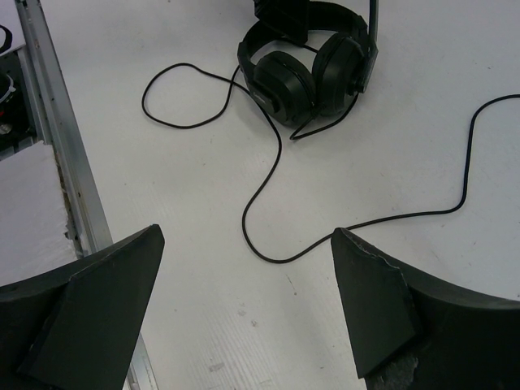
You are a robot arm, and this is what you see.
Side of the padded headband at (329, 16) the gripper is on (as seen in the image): left
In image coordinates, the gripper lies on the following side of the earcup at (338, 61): left.
